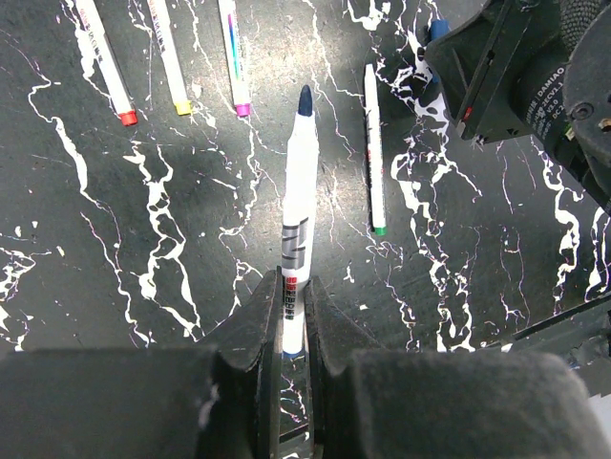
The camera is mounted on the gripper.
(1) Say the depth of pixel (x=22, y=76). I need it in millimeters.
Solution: The camera is 229 millimeters from pixel (x=22, y=76).
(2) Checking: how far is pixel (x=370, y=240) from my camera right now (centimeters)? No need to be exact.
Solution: Depth: 31 centimeters.
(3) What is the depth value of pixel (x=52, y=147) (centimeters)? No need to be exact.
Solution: Approximately 24 centimeters.
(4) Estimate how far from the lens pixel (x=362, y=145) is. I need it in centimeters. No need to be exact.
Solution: About 29 centimeters.
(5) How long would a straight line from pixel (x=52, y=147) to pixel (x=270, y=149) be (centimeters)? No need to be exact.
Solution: approx 14 centimeters
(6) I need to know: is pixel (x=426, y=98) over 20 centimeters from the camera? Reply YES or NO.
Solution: YES
